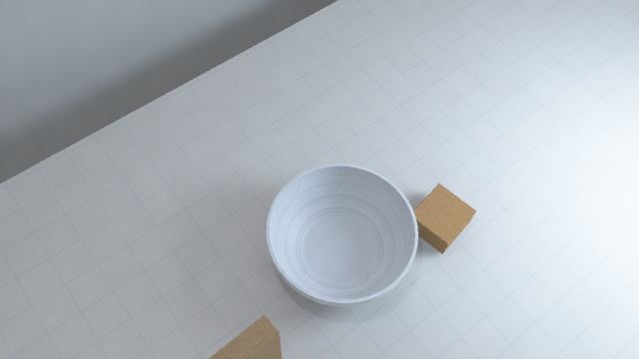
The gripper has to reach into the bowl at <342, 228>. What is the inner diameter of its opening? 18.9 centimeters
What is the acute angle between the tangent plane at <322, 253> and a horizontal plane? 0 degrees
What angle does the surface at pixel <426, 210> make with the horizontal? 0 degrees
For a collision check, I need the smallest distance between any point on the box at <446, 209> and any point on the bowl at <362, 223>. 0.9 centimeters
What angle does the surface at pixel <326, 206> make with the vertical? 58 degrees
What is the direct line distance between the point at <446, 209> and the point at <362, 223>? 11.9 centimeters
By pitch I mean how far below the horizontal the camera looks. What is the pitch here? 61 degrees
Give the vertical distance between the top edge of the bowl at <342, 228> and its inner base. 6.6 centimeters
